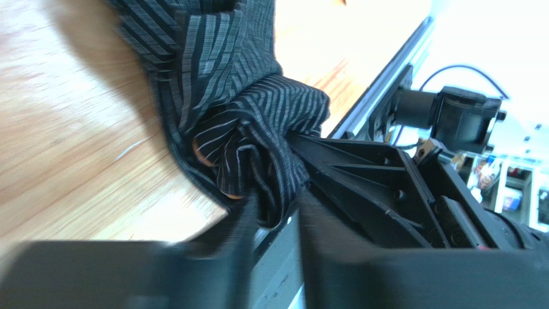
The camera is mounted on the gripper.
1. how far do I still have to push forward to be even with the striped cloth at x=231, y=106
2.8 cm
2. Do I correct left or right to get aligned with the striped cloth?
left
